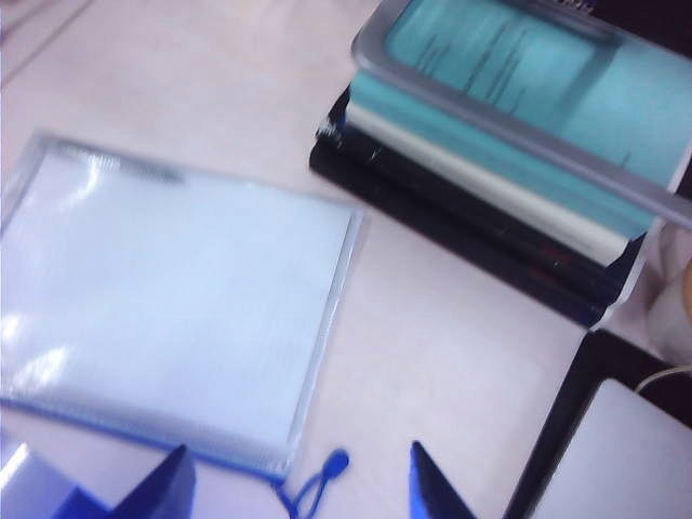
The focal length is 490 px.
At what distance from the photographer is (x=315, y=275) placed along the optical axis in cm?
44.1

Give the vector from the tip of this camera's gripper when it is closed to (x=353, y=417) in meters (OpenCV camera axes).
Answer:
(0.010, 0.093, 0.304)

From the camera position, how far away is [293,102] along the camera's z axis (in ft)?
1.659

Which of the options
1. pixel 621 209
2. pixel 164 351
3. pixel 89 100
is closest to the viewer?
pixel 621 209

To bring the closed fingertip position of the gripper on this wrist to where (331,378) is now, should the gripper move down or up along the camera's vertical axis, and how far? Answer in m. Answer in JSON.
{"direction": "down", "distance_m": 0.064}

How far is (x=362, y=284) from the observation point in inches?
17.27

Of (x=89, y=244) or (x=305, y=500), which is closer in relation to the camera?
(x=305, y=500)

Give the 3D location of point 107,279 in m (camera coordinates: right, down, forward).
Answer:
(-0.217, 0.019, 0.438)

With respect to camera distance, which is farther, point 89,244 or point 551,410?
point 89,244

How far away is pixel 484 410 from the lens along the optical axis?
0.403 m

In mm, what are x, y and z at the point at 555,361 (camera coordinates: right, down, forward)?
(172, 88, 417)

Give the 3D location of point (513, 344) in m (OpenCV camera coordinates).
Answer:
(0.138, 0.074, 0.422)

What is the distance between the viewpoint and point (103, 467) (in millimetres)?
385

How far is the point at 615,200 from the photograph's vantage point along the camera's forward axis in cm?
36.7

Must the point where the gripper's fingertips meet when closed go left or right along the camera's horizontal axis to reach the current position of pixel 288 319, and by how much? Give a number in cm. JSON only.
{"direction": "left", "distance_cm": 4.7}

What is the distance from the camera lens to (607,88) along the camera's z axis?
1.292 ft

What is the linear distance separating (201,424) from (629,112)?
0.419 m

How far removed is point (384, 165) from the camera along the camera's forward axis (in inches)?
16.97

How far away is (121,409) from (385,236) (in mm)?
266

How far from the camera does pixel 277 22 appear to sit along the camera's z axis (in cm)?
54.1

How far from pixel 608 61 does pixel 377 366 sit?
31.3 centimetres

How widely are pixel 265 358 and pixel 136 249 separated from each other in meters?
0.157

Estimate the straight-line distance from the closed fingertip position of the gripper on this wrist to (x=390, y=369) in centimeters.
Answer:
32.5

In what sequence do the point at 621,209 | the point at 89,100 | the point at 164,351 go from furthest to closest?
the point at 89,100 → the point at 164,351 → the point at 621,209

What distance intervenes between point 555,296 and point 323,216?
21.6cm

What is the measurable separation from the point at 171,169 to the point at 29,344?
196 mm
